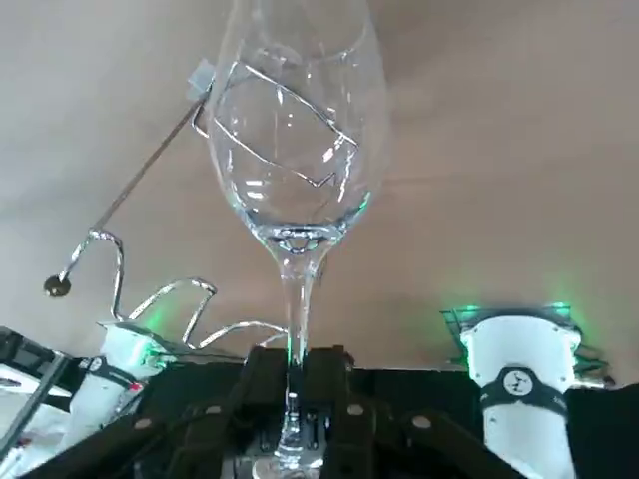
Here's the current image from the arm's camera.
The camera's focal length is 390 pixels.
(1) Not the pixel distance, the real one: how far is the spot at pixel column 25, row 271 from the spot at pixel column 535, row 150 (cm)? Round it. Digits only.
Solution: 114
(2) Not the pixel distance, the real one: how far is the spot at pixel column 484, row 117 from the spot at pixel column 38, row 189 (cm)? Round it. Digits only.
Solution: 71
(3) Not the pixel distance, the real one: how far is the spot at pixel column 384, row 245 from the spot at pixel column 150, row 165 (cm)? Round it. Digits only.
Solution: 35
